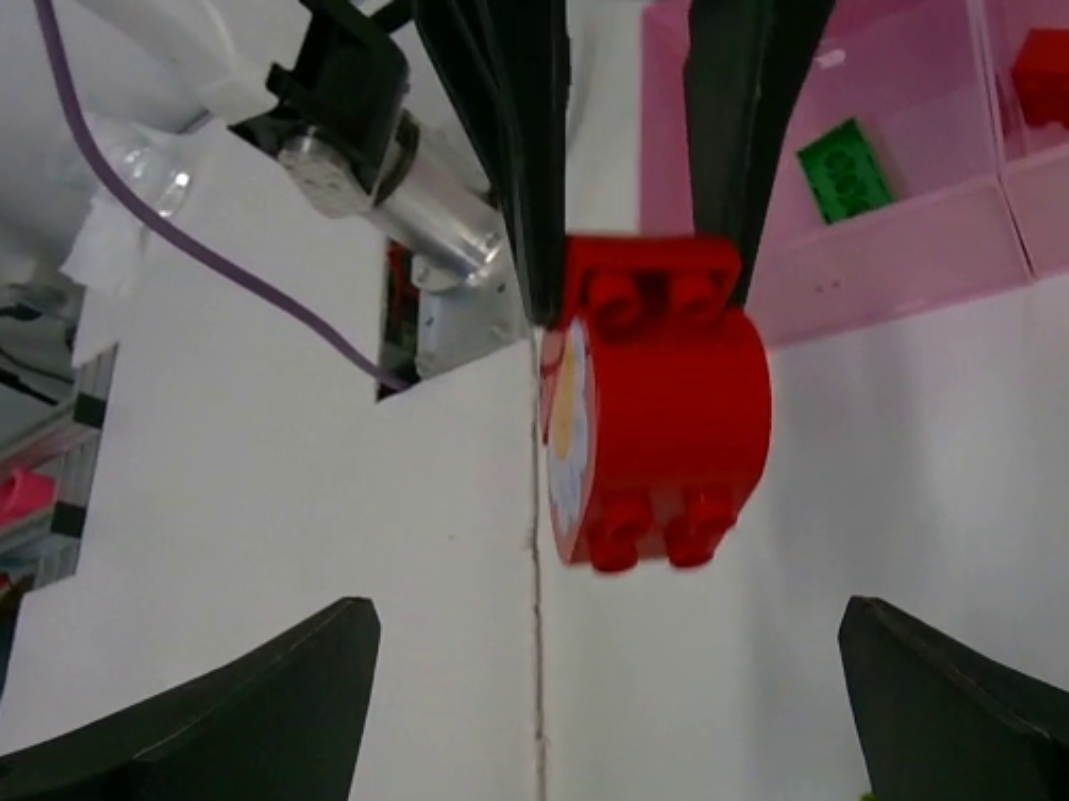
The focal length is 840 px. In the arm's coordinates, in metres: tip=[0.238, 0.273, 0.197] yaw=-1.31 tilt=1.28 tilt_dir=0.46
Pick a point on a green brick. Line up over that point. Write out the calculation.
Green brick: at (846, 181)
Going straight down, the gripper lands at: (915, 724)
Error right in the picture ≈ 0.005 m (as if seen from straight overhead; perspective puts the point's pixel left of the landing spot)
Error up in the picture ≈ 0.241 m
Picture right, in the arm's axes = (cos(yaw), sin(yaw)) = (cos(-1.31), sin(-1.31)) = (0.258, -0.966)
Picture up, in the arm's axes = (-sin(yaw), cos(yaw)) = (0.966, 0.258)
Move = error right × picture right + error up × picture up = 0.005 × (0.258, -0.966) + 0.241 × (0.966, 0.258) = (0.234, 0.057) m
Goal = tip + move = (0.238, 0.273) + (0.234, 0.057) = (0.472, 0.330) m
Length of the move = √(0.234² + 0.057²) = 0.241 m
Lined up to begin with (within 0.02 m)? 0.241 ≥ 0.02, so no
